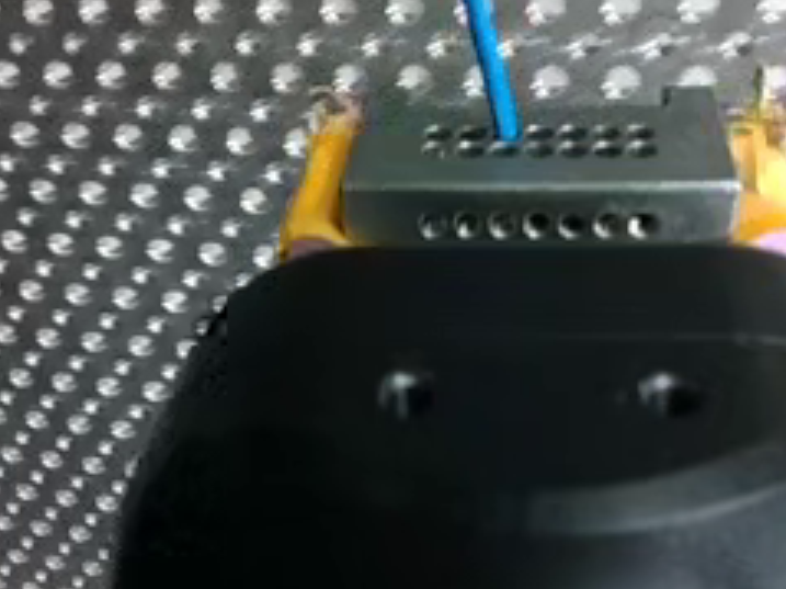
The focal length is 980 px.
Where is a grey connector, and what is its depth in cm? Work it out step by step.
Pixel: (616, 172)
Endpoints: (350, 166), (731, 166)
Span in pixels = 731 − 350 = 381 px
Physical span ≈ 4.7 cm
Depth = focal length × physical span ÷ span in pixels = 980 × 4.7 ÷ 381 = 12.1 cm
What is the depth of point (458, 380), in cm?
7.9
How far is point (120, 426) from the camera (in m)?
0.39
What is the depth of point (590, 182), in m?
0.12
